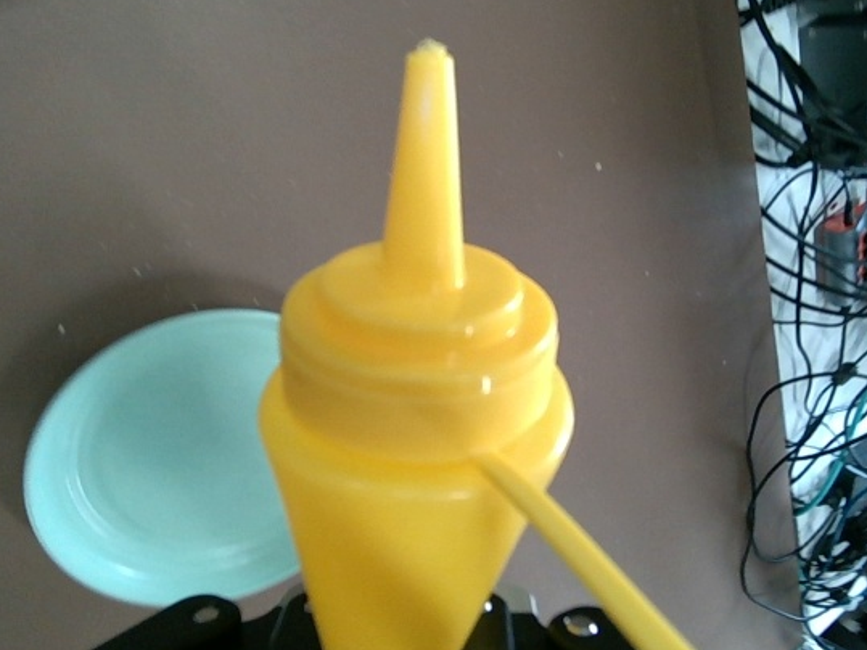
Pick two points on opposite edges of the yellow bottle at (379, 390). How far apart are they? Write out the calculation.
Actual span ≈ 4.0 cm
Edges: (261, 423), (557, 343)
Span in the image = √((557 − 261)² + (423 − 343)²) = 307 px
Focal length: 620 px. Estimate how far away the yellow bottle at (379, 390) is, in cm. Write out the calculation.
Depth = focal length × actual span ÷ span in the image = 620 × 4.0 ÷ 307 = 8.1 cm
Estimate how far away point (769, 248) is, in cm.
57.9
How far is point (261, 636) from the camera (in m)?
0.109
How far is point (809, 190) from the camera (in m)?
0.572
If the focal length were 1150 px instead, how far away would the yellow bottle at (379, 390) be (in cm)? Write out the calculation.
Depth = focal length × actual span ÷ span in the image = 1150 × 4.0 ÷ 307 = 15.0 cm
